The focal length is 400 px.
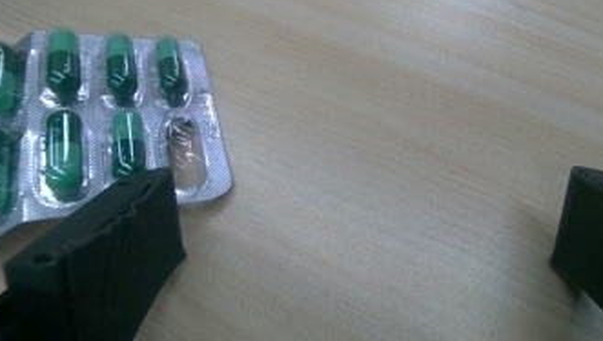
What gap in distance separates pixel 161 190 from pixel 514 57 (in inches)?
4.35

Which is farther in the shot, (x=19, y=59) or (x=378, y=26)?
(x=378, y=26)

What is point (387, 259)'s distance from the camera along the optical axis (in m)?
0.096

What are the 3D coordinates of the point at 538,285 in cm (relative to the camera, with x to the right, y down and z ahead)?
(5.6, 2.7, 9.1)

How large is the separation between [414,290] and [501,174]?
40mm

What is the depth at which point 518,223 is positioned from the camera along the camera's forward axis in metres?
0.098

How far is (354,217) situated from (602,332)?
6.2 centimetres

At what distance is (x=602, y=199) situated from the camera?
68 mm

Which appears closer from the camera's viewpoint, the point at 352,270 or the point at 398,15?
the point at 352,270

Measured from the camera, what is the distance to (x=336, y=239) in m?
0.099

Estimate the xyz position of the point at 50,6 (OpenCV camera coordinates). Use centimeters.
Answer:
(-8.7, -5.7, 14.0)

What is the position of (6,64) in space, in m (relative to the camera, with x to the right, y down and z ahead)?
(-0.071, -0.026, 0.099)

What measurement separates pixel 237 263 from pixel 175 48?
0.062m

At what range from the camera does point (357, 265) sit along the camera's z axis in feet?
0.315

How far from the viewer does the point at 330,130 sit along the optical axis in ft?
0.367

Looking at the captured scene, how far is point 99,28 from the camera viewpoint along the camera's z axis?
0.134 metres

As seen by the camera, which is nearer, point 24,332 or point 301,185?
point 24,332

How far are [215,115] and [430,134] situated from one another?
61 millimetres

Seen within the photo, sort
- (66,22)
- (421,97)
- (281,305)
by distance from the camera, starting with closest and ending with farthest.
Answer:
(281,305) → (421,97) → (66,22)

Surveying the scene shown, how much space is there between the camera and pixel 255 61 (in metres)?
0.124

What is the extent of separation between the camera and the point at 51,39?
103mm

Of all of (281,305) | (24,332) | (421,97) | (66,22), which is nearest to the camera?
(24,332)

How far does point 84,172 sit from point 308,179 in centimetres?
5.2
